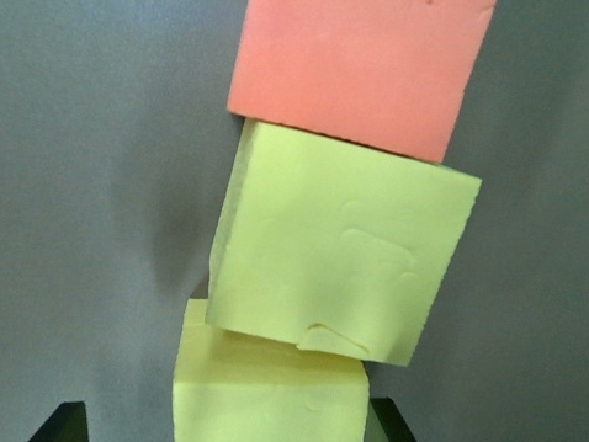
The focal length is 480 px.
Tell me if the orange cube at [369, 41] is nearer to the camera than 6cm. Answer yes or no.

No

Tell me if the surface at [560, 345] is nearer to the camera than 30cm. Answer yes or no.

Yes

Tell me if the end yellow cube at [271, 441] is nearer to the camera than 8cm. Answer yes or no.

No

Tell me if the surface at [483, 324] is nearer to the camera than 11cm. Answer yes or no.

No

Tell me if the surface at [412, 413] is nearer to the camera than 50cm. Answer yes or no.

Yes

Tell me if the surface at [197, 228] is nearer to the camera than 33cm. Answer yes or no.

Yes

